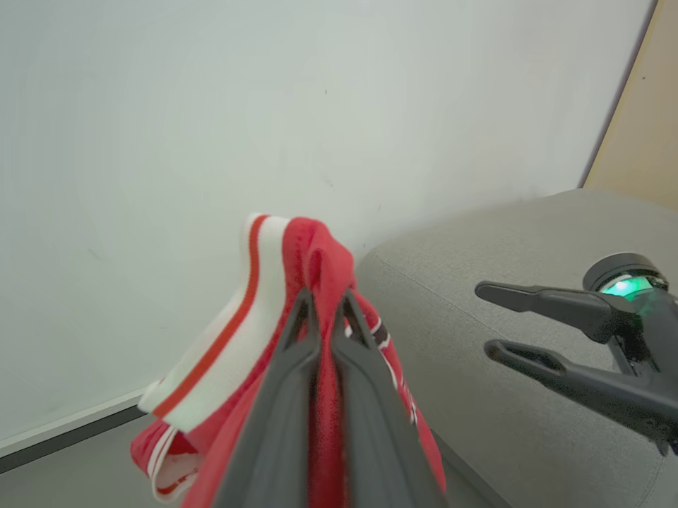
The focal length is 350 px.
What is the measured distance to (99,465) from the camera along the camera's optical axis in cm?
58.5

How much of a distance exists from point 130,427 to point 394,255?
638 mm

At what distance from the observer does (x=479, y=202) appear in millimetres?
1121

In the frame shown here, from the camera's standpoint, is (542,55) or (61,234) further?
(542,55)

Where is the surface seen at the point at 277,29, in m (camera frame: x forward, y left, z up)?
(0.542, 0.095, 0.352)

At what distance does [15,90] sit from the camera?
14.86 inches

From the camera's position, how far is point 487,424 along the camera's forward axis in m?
0.511

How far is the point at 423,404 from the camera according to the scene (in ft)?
1.997

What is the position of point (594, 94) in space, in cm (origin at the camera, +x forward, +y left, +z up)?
(130.7, -93.2, 58.3)

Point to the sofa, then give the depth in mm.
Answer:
[500, 233], 793 mm

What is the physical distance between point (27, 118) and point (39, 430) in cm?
51.3

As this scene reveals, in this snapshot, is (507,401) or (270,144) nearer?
(507,401)

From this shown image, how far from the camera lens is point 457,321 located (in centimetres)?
56.0

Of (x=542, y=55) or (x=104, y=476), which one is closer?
(x=104, y=476)

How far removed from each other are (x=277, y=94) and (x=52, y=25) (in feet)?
1.019

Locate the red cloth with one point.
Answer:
(295, 262)

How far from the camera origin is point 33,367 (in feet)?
1.625

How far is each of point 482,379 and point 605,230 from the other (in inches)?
22.50

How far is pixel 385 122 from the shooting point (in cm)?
75.3
